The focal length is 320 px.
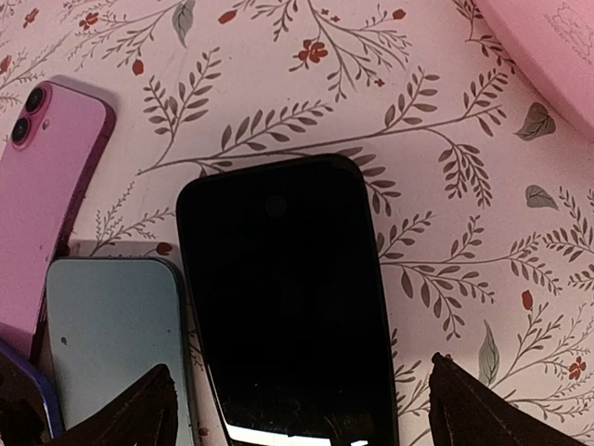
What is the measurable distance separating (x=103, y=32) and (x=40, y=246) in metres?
0.12

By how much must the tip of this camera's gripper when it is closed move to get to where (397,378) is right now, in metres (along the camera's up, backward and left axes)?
(-0.013, -0.022, -0.040)

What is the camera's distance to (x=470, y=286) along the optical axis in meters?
0.12

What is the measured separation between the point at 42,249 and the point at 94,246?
0.099 feet

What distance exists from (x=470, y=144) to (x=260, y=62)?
0.326 feet

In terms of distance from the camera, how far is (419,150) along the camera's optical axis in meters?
0.12

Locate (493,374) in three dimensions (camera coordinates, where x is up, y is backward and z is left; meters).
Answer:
(-0.070, -0.114, -0.089)

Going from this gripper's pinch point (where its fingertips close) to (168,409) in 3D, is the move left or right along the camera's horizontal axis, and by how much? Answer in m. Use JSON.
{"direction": "left", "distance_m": 0.044}

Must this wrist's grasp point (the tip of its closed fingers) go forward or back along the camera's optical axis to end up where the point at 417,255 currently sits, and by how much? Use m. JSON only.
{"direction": "forward", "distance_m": 0.026}

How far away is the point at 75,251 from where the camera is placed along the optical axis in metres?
0.12

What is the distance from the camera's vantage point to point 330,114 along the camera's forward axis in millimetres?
125

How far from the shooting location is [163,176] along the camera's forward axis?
12.4 cm

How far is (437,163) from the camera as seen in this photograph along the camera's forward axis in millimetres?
122

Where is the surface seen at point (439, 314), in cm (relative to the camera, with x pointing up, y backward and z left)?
(-3.8, -11.7, -5.8)

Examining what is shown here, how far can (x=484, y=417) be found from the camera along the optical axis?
58 millimetres

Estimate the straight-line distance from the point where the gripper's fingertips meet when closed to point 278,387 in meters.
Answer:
0.02

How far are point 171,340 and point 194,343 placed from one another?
1.2 cm

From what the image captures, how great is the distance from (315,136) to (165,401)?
0.366 feet

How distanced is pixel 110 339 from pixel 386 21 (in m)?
0.19

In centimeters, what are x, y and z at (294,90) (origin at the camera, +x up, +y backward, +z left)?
(5.5, -12.6, 0.2)

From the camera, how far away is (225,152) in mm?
124

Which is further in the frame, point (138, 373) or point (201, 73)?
point (201, 73)

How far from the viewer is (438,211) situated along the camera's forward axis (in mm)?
121

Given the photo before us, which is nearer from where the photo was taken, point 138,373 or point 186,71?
point 138,373
